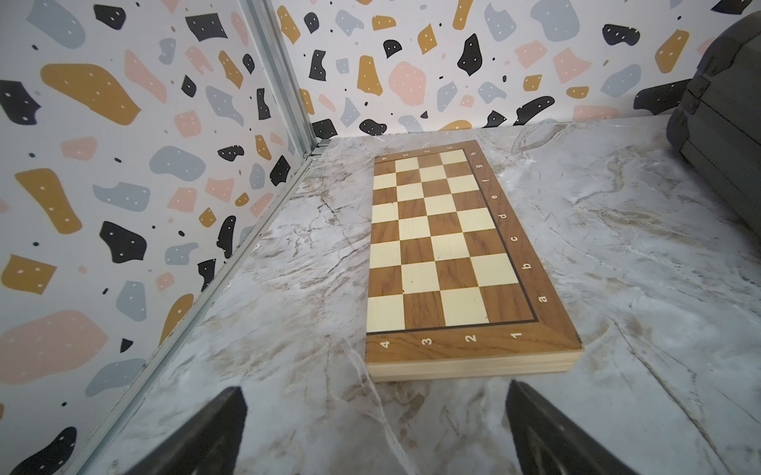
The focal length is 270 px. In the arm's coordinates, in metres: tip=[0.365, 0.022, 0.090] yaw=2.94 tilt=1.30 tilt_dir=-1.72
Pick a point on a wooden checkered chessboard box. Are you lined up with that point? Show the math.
Wooden checkered chessboard box: at (444, 246)
Going straight down, the gripper lands at: (400, 457)
Offset right in the picture ≈ 0.047 m
Offset up in the picture ≈ 0.119 m
Picture right, in the arm's axes = (cos(yaw), sin(yaw)) = (cos(2.94), sin(2.94)) = (-0.980, 0.200)
Picture up, in the arm's axes = (-sin(yaw), cos(yaw)) = (-0.200, -0.980)
Move = offset right × picture right + offset up × picture up = 0.047 × (-0.980, 0.200) + 0.119 × (-0.200, -0.980) = (-0.070, -0.107) m
Goal = tip + move = (0.365, 0.022) + (-0.070, -0.107) = (0.295, -0.085) m
Length of the move = √((-0.070)² + (-0.107)²) = 0.128 m
Lined up (within 0.02 m)? 0.128 ≥ 0.02, so no
